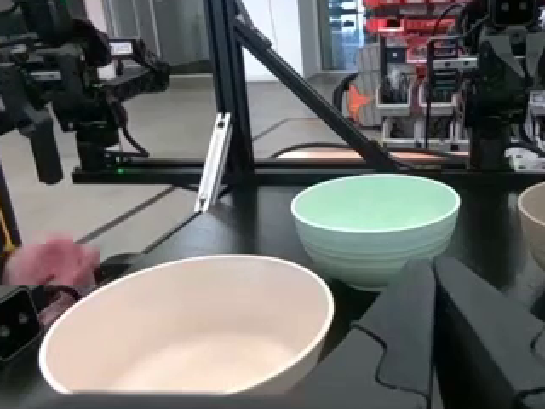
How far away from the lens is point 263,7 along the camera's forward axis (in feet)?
16.044

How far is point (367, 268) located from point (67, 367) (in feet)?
0.732

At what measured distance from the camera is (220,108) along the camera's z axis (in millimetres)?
802

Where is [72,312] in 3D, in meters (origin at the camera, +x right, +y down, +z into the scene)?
(-0.122, 0.067, 0.375)

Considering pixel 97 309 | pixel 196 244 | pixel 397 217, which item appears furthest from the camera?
pixel 196 244

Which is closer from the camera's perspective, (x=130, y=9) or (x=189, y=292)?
(x=189, y=292)

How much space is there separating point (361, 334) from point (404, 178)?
49.1 centimetres

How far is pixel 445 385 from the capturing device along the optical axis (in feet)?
0.283

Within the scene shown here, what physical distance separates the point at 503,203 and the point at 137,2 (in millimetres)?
5084

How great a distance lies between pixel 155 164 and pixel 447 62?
0.501 meters

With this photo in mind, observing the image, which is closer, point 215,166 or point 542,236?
point 542,236

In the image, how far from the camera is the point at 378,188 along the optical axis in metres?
0.553

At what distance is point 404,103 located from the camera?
2.311 m

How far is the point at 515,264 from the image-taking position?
19.52 inches

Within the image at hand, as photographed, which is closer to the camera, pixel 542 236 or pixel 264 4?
pixel 542 236

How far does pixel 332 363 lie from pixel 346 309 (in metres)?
0.412

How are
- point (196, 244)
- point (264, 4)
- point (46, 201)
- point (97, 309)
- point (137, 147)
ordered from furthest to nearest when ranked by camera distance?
point (264, 4), point (46, 201), point (137, 147), point (196, 244), point (97, 309)

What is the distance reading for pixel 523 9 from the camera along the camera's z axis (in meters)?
0.533

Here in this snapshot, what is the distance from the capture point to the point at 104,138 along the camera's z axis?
88.4cm

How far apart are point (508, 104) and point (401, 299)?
2.231 feet

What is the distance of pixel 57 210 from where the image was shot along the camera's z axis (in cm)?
318.9

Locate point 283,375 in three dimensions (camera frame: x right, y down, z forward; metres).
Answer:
(0.007, 0.092, 0.302)

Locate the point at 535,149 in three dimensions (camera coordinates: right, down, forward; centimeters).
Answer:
(36.4, -7.6, 70.8)
